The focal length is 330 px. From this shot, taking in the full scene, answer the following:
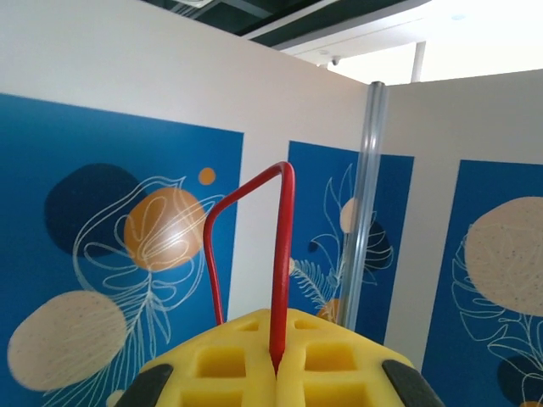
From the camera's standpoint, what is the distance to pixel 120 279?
0.593m

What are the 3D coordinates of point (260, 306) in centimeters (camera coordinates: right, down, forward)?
(-2.7, 24.9, 80.2)

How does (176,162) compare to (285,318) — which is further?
(176,162)

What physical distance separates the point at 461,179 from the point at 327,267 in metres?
0.400

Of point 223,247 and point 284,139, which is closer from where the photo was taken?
point 223,247

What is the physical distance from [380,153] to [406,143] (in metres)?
0.081

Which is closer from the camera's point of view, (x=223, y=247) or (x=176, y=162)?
(x=176, y=162)

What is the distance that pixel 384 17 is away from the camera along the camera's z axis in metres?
2.065

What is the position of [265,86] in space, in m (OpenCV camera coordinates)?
(-0.015, -0.250, 0.713)

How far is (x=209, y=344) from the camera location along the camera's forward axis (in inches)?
2.82

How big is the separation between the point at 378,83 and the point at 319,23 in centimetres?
187.1

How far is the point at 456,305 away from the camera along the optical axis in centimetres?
76.0

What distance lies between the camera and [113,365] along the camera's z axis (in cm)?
60.9

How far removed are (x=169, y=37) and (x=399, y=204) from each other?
66.5 cm

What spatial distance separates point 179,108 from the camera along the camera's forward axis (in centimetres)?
61.0

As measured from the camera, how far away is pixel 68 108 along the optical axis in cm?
50.6

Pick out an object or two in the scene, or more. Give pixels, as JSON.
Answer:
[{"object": "thin red flexible wire", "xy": [286, 255]}]

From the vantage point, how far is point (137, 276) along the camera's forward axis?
0.610 m
